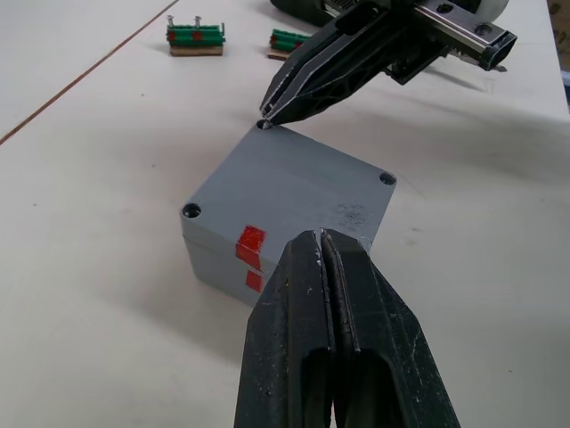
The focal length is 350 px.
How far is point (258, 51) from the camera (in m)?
0.307
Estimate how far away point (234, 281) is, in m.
0.162
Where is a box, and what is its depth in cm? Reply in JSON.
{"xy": [218, 259], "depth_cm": 15.2}
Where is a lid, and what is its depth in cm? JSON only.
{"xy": [290, 183], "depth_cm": 15.6}
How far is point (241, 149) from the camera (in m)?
0.164
